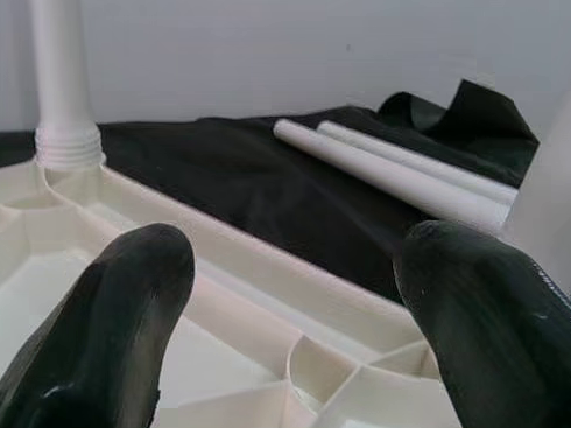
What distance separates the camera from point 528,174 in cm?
19.7

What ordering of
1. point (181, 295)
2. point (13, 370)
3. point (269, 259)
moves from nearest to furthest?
point (13, 370) → point (181, 295) → point (269, 259)

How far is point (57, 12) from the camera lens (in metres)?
0.319

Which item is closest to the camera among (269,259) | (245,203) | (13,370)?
(13,370)

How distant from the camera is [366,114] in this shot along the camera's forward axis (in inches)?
28.83

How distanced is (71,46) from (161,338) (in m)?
0.316

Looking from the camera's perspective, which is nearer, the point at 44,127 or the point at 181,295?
the point at 181,295

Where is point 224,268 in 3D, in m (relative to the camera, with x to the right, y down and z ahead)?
(-0.039, 0.034, 0.295)

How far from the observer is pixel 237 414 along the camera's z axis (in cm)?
18.9

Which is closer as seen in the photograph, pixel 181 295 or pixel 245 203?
pixel 181 295

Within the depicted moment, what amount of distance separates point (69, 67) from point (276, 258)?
20.7 centimetres

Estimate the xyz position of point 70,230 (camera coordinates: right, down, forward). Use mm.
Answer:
(-143, 11, 305)

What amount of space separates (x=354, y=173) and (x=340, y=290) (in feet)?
0.831

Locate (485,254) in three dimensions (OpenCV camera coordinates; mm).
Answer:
(31, 6, 76)

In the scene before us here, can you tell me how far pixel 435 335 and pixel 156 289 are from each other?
0.167 feet

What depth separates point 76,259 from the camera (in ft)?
0.990

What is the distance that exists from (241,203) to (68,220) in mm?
157

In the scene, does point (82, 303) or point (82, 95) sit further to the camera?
point (82, 95)

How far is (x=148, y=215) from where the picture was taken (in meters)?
0.332

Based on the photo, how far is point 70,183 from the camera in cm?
34.3

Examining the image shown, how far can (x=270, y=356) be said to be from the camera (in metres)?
0.227

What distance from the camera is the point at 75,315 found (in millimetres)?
63
